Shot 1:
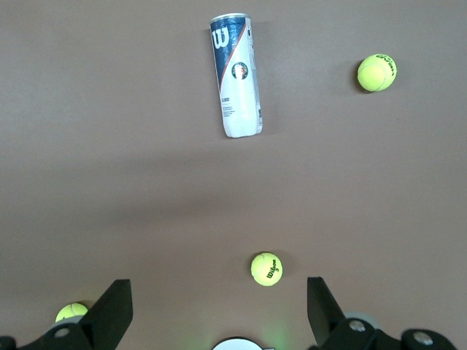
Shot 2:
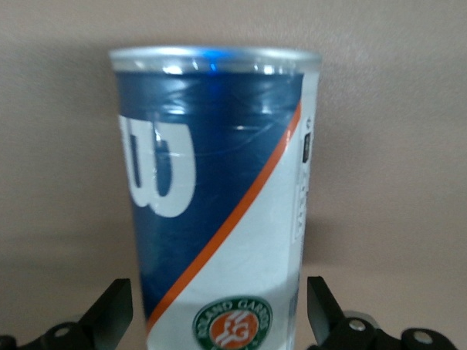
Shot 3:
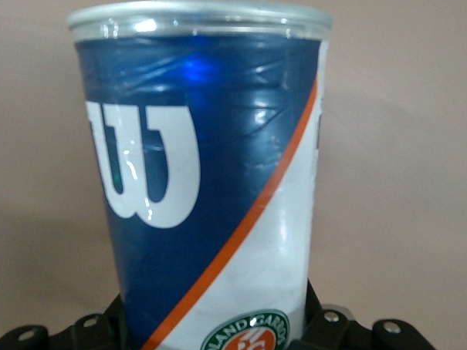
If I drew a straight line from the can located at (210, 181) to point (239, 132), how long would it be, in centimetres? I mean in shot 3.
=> 1.5
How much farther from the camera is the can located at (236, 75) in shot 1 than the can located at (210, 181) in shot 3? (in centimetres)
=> 44.3
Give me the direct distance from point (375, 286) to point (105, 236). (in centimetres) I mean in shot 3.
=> 20.3
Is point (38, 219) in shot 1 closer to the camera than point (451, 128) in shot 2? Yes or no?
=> No
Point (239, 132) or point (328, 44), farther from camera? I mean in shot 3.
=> point (328, 44)
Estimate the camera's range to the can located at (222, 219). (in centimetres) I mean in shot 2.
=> 10.3
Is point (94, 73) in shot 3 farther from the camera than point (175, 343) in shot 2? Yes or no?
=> No
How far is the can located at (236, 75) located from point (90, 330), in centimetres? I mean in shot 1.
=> 47.2
